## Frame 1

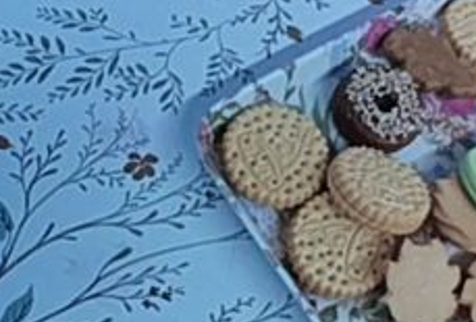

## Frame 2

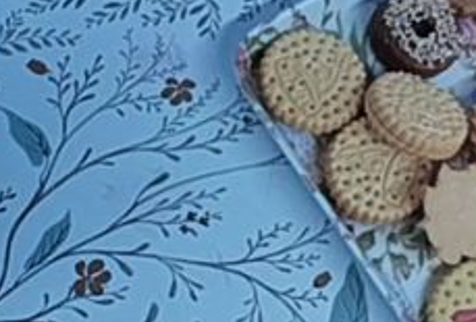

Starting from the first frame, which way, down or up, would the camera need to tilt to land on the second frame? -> Down.
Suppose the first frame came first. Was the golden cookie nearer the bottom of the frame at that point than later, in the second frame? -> Yes.
